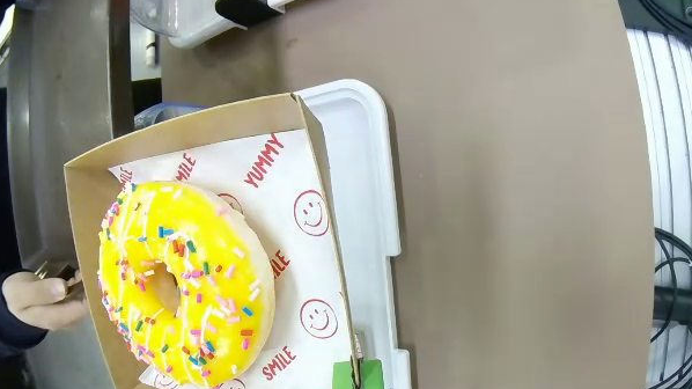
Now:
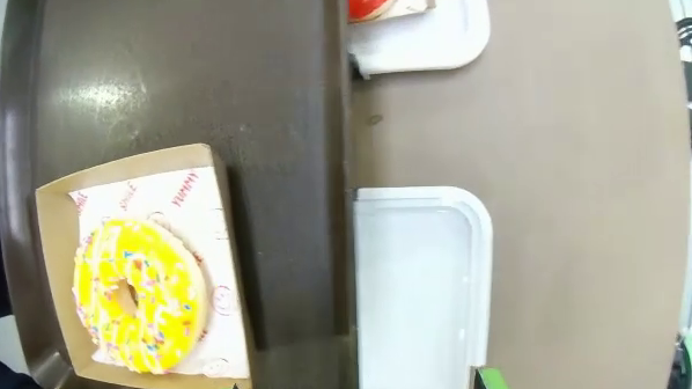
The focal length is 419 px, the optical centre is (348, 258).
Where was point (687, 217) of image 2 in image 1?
[632, 76]
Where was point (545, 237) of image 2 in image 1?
[454, 117]
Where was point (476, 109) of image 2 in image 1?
[371, 12]
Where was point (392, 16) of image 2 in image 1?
out of view
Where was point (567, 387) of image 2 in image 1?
[512, 289]
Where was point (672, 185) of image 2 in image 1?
[603, 43]
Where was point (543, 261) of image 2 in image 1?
[455, 141]
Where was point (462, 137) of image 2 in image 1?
[361, 39]
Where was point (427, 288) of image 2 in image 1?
[343, 182]
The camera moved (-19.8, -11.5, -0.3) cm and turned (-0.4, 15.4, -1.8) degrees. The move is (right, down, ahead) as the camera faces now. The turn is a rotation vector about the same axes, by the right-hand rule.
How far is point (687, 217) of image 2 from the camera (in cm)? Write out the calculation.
Match in image 1: (632, 76)
Lens distortion: too large to triangulate
Estimated depth ~ 35.3 cm
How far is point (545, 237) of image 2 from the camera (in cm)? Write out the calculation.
Match in image 1: (454, 117)
Lens distortion: too large to triangulate
Estimated depth ~ 39.3 cm
